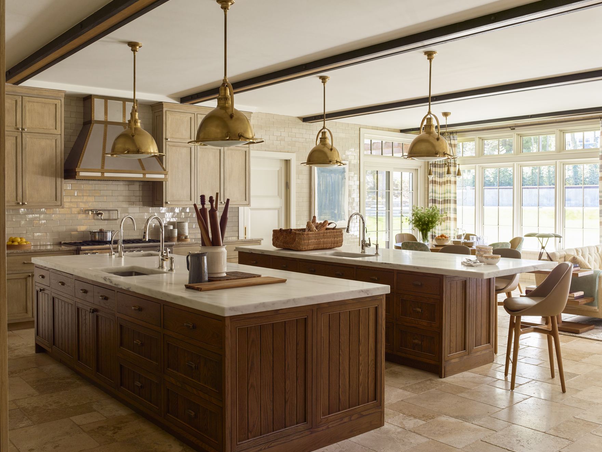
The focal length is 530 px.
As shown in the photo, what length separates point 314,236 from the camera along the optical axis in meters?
5.64

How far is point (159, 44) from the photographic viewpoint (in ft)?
15.5

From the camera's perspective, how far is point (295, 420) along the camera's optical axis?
115 inches

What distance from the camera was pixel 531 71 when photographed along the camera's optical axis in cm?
574

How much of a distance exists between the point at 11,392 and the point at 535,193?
874 centimetres

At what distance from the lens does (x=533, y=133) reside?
9551mm

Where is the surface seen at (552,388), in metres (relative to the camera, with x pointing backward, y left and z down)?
(-4.06, -1.94, 1.25)

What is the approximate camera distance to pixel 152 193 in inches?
291

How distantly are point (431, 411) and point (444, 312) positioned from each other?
0.87 meters

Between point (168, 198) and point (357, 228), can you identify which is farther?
point (357, 228)

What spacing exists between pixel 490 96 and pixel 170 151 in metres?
4.30

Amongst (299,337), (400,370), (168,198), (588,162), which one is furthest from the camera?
(588,162)

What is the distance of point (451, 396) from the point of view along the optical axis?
391cm

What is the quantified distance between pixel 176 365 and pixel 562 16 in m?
3.79

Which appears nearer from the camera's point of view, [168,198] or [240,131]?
[240,131]

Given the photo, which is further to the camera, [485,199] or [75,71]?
[485,199]

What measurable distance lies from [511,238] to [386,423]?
7.41 metres

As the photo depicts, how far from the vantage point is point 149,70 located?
18.6 ft

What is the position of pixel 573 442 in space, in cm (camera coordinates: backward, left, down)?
(-311, -162, 128)

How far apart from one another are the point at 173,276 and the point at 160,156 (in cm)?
380

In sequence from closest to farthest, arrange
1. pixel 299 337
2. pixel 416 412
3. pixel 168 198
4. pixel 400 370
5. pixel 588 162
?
pixel 299 337 < pixel 416 412 < pixel 400 370 < pixel 168 198 < pixel 588 162

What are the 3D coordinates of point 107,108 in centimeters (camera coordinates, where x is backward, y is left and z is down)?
(-670, 246, -150)

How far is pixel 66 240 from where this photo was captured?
22.1 ft
